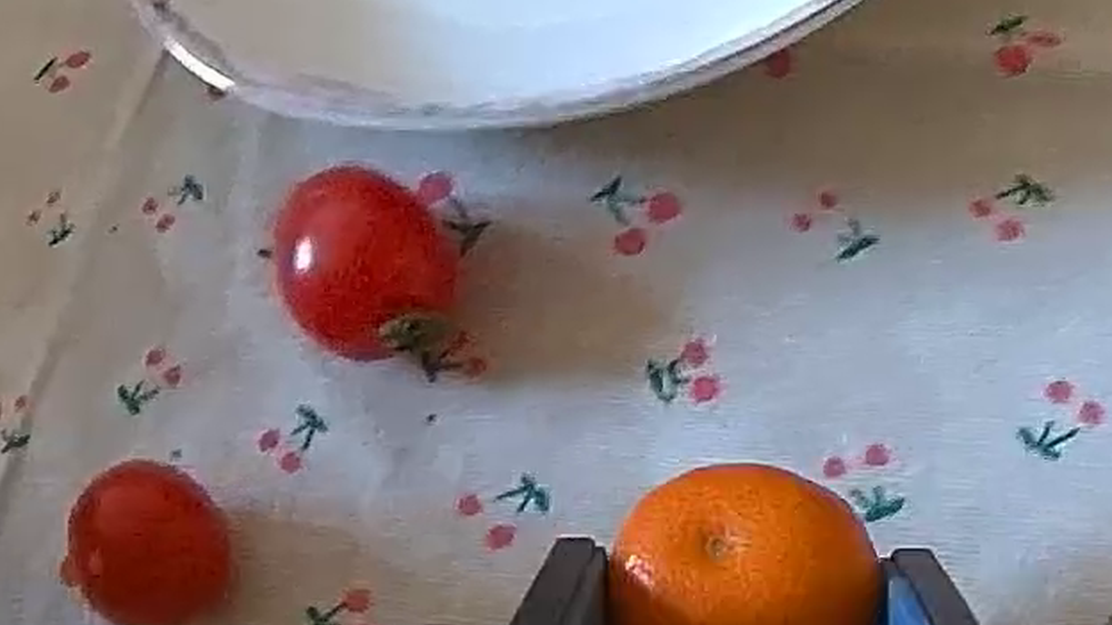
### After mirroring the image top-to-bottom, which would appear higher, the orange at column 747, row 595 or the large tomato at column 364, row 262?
the orange

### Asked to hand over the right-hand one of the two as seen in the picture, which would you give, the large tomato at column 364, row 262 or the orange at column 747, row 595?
the orange

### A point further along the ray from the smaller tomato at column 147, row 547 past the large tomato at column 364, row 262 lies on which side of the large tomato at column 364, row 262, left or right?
right

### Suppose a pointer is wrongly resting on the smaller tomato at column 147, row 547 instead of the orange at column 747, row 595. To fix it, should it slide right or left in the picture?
right

